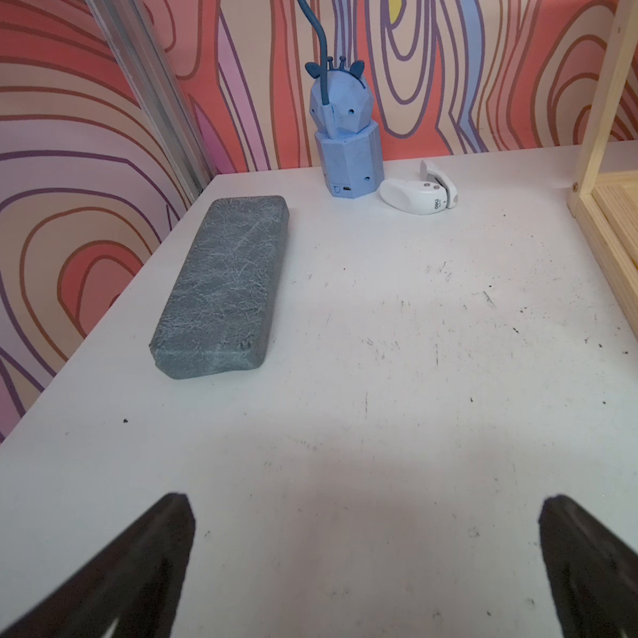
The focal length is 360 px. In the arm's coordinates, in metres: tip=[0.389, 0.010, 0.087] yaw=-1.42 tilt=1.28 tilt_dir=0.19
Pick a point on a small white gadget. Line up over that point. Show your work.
Small white gadget: at (417, 192)
Where the gripper would land: (396, 586)
Offset right in the picture ≈ 0.036 m
Offset up in the picture ≈ 0.259 m
Picture right, in the arm's axes = (cos(yaw), sin(yaw)) = (cos(-1.42), sin(-1.42)) = (0.150, -0.989)
Picture up, in the arm's axes = (-sin(yaw), cos(yaw)) = (0.989, 0.150)
Move = offset right · picture right + offset up · picture up = 0.036 · (0.150, -0.989) + 0.259 · (0.989, 0.150) = (0.262, 0.003) m
New position = tip + move = (0.389, 0.010) + (0.262, 0.003) = (0.651, 0.013) m
Length of the move = √(0.262² + 0.003²) = 0.262 m
Lined up before the move (within 0.02 m)? 0.262 ≥ 0.02, so no
